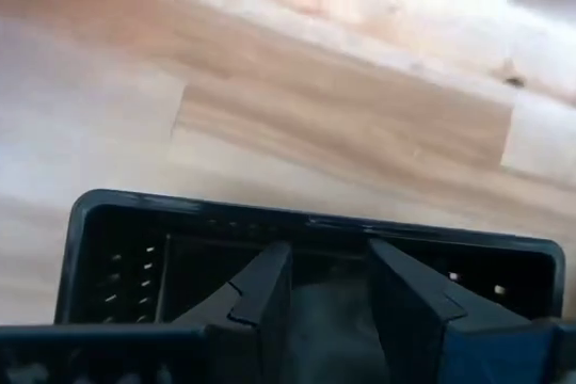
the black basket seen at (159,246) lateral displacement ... Left 7 cm.
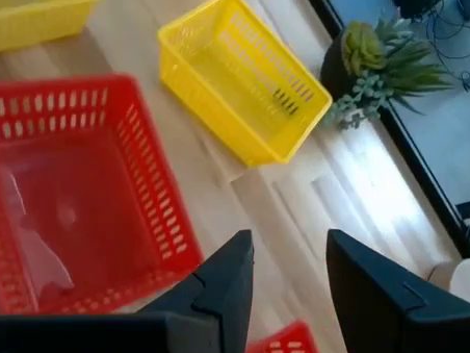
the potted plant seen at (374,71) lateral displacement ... Right 12 cm.
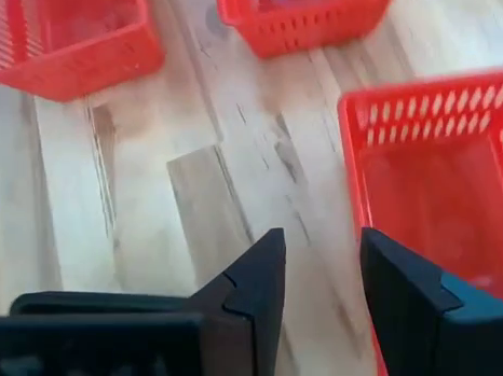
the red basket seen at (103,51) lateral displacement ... Left 13 cm.
